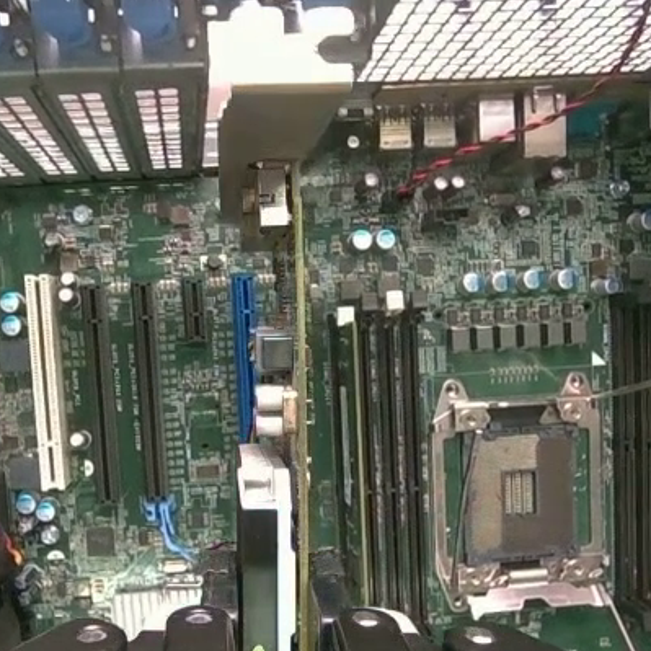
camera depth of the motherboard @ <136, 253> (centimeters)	26
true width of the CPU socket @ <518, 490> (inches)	3
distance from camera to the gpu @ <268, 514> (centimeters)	14
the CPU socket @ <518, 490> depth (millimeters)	278
